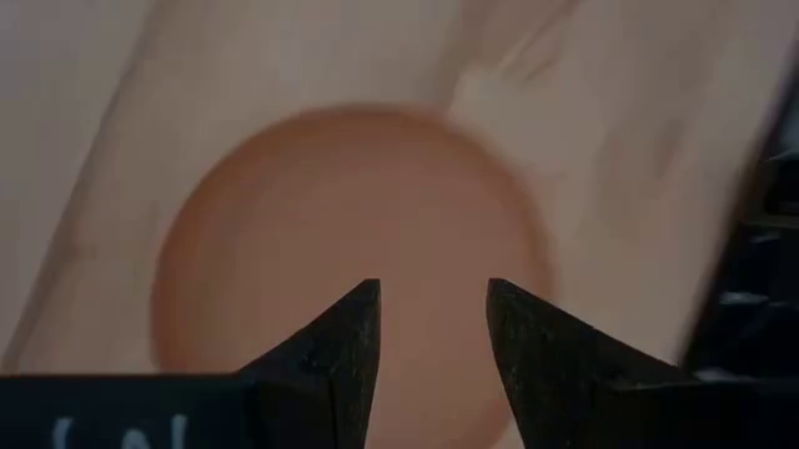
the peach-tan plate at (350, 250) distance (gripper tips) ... 104 millimetres
